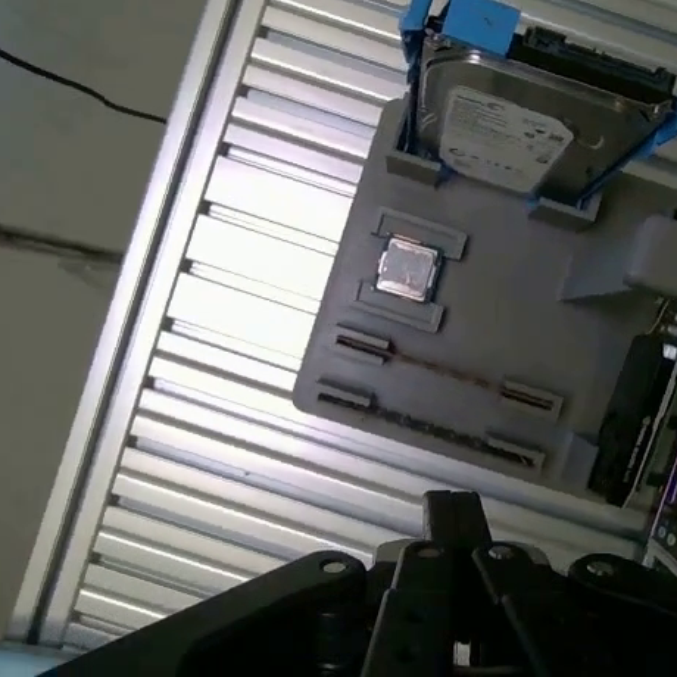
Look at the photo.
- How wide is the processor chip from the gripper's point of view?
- 0.034 m.
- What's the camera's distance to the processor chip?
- 0.353 m.
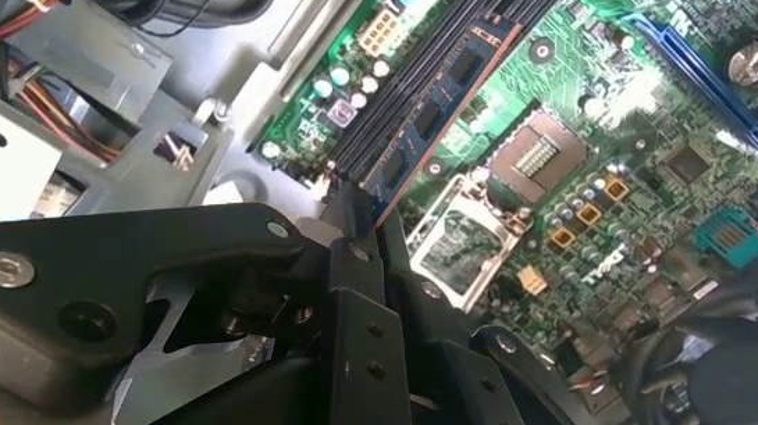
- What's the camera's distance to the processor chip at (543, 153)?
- 0.282 m.
